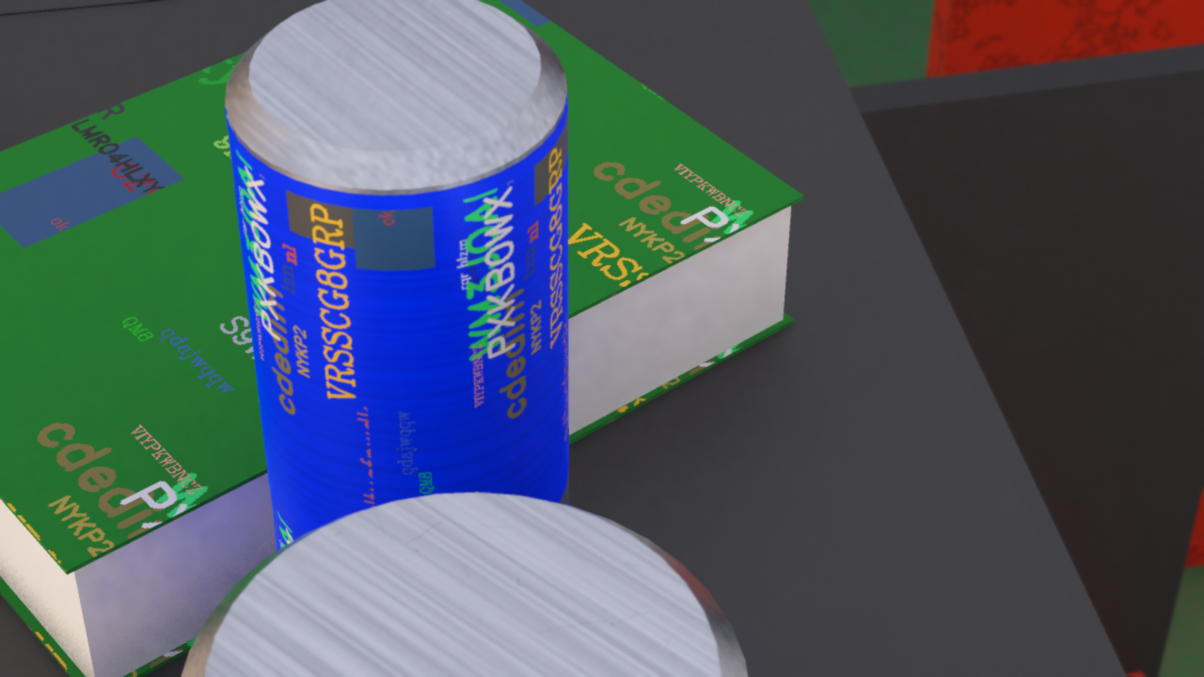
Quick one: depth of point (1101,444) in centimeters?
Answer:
122.3
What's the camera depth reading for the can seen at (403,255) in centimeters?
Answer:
35.5
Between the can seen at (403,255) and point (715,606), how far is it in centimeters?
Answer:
7.7
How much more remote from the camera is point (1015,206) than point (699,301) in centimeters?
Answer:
60.3
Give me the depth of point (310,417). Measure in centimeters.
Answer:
38.2
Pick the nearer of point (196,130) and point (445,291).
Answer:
point (445,291)
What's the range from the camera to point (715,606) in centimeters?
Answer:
31.5
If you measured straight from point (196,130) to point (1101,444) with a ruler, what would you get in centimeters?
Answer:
79.1
